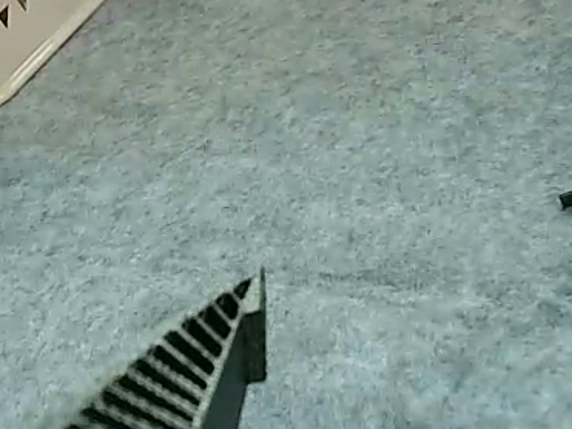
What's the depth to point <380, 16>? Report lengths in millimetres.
about 317mm
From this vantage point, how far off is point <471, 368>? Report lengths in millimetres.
about 193mm
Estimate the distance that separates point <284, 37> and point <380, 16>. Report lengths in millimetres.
about 47mm
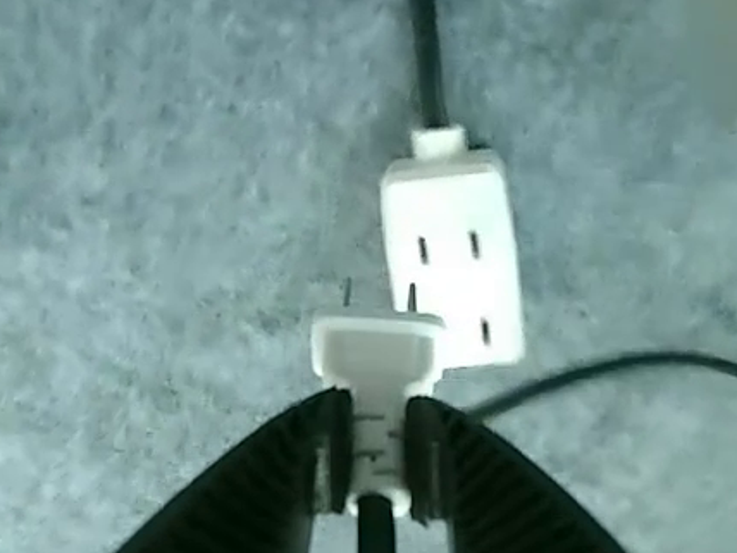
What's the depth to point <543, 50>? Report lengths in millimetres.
about 171mm
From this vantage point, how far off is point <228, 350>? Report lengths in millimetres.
about 216mm
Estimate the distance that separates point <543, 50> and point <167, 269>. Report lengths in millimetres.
about 109mm
